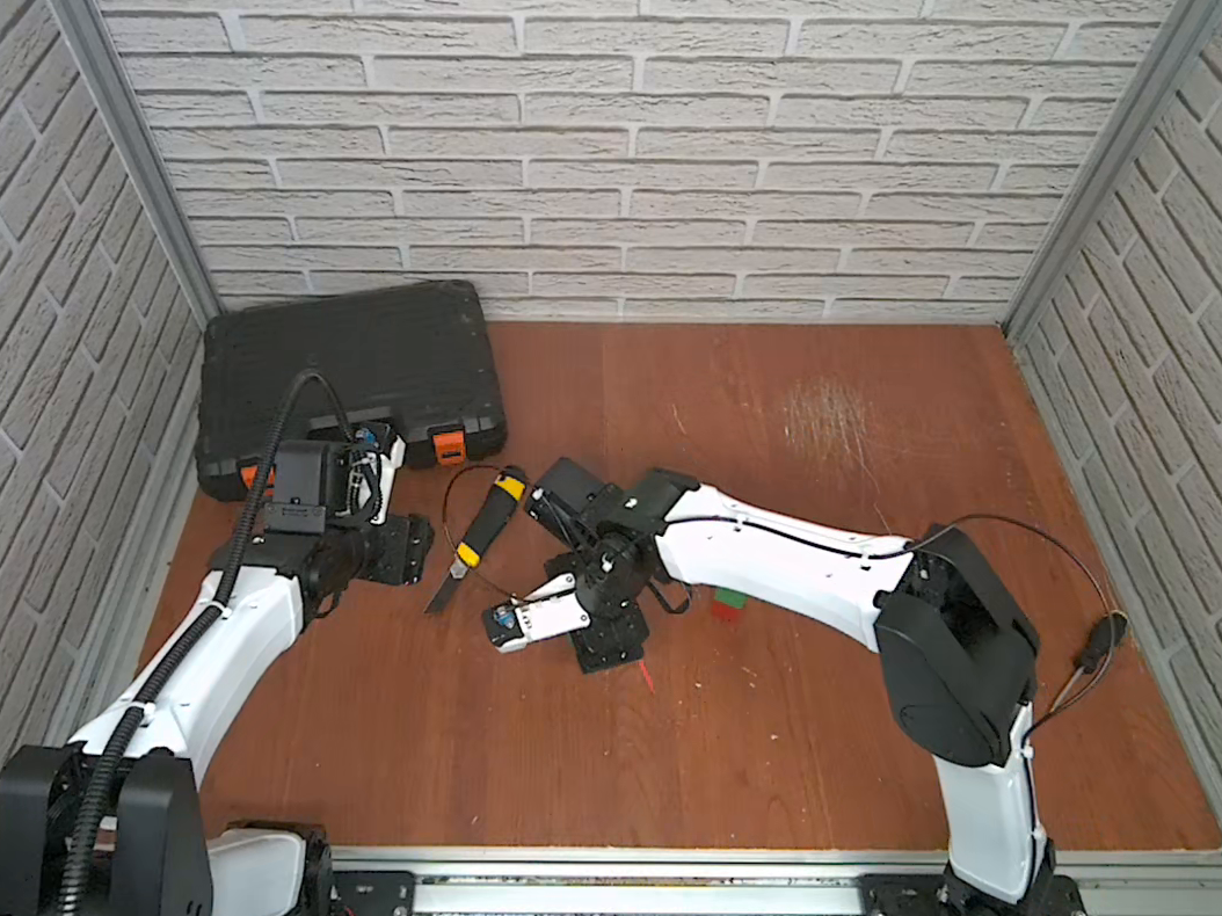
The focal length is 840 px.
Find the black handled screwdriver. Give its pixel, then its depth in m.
(1112, 625), 0.910 m
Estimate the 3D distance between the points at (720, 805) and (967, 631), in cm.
39.1
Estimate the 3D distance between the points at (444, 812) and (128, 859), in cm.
45.2
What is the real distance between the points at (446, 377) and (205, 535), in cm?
34.7
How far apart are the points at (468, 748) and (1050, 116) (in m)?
1.001
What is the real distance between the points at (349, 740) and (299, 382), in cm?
40.3
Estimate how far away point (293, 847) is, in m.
0.641
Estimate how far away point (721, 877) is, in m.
0.792
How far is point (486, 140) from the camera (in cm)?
104.7
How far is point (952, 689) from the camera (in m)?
0.496
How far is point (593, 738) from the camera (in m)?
0.864
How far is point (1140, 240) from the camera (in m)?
1.011
